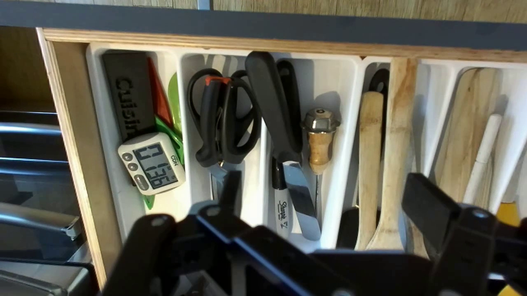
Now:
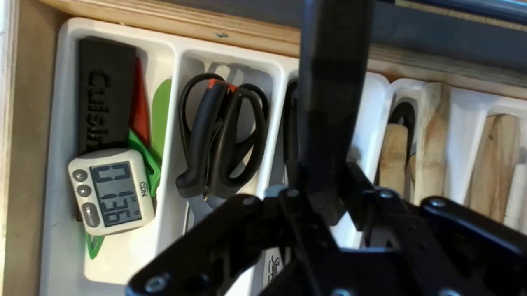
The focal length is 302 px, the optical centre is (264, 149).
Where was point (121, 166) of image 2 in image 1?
[155, 146]
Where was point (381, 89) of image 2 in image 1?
[354, 66]
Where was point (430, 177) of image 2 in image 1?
[396, 140]
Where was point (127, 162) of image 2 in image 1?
[158, 143]
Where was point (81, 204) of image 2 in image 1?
[133, 176]
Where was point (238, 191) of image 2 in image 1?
[244, 157]
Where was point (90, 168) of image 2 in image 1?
[133, 151]
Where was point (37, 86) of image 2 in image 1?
[82, 100]
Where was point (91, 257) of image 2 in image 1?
[149, 208]
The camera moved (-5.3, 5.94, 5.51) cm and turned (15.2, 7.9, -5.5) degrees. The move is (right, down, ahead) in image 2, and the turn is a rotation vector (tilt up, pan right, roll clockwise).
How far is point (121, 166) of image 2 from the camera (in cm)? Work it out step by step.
Same point in image 1: (155, 146)
Lens distortion: small
Corrected for the turn = (155, 146) rotated by (-15.2, -7.9, 5.5) degrees = (98, 216)
Parallax in y = 216 - 166 = 50 px
Pixels from centre = 216 - 149 = 67 px
Depth = (focal length * move down - pixels from centre * move ahead) / parallax = (302 * 5.94 - 67 * 5.51) / 50 = (1793.88 - 369.17) / 50 = 1424.71 / 50 = 28.5 cm
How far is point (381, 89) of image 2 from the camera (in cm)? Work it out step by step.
Same point in image 1: (354, 66)
Lens distortion: small
Corrected for the turn = (354, 66) rotated by (-15.2, -7.9, 5.5) degrees = (311, 156)
Parallax in x = 311 - 381 = -70 px
Pixels from centre = 311 - 264 = 47 px
Depth = (focal length * move right - pixels from centre * move ahead) / parallax = (302 * (-5.3) - 47 * 5.51) / (-70) = (-1600.6 - 258.97) / (-70) = -1859.57 / (-70) = 26.6 cm
